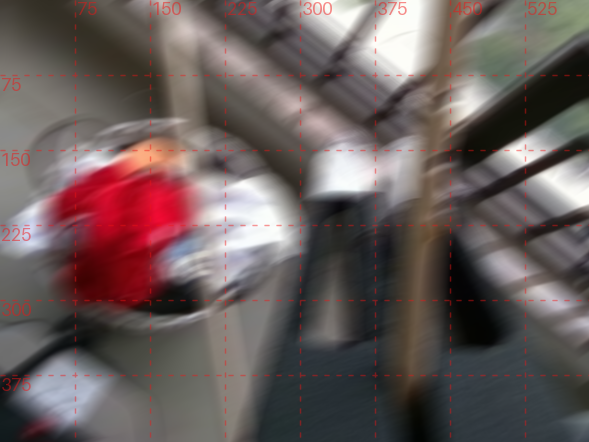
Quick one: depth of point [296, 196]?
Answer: Around 142.0 centimeters.
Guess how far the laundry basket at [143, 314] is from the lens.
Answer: Around 100.7 centimeters.
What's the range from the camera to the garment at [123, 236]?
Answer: Around 92.4 centimeters.
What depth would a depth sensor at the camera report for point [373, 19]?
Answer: Around 94.7 centimeters.
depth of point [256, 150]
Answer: Around 141.7 centimeters.
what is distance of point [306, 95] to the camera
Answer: Around 118.8 centimeters.
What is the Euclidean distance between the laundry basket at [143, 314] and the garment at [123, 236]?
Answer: Around 15.2 centimeters.
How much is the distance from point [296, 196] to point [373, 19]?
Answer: Around 55.2 centimeters.
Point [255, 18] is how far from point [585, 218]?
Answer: Around 69.5 centimeters.
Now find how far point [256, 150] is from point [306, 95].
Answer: Around 26.7 centimeters.
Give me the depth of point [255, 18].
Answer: Around 113.6 centimeters.
